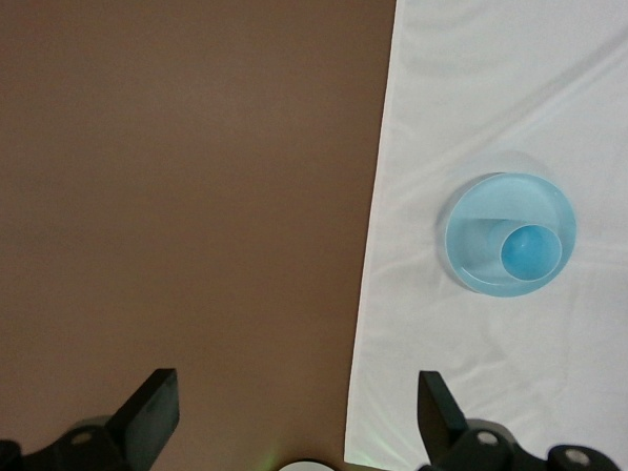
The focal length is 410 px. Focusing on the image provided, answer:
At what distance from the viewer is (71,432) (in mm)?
105

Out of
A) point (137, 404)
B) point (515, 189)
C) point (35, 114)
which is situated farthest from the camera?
point (35, 114)

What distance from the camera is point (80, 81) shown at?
0.61 meters

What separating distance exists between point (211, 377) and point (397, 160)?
0.47m

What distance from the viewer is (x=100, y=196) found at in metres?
0.64

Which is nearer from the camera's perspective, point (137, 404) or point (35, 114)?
point (137, 404)

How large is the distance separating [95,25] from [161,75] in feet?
0.38

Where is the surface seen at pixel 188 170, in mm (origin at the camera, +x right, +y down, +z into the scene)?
(-188, -97, 619)

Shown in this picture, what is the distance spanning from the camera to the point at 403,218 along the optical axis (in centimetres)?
60.4

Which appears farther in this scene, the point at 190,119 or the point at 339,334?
the point at 339,334

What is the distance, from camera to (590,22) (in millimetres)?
525

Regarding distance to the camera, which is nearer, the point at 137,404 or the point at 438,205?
the point at 137,404

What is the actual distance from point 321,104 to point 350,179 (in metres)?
0.11

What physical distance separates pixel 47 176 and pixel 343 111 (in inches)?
18.48

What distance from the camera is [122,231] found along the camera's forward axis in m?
0.65

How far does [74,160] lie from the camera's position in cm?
63.3

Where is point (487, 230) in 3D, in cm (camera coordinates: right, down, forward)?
(25.5, -0.7, 59.1)

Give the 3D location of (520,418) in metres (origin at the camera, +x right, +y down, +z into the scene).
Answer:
(0.340, 0.302, 0.655)

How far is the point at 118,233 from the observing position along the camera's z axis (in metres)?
0.65

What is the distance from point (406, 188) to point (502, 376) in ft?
1.13

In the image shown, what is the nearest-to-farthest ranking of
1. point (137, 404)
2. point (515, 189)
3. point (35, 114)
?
point (137, 404)
point (515, 189)
point (35, 114)

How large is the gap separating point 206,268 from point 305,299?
16.4cm

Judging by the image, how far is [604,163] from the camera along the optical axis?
0.56 metres
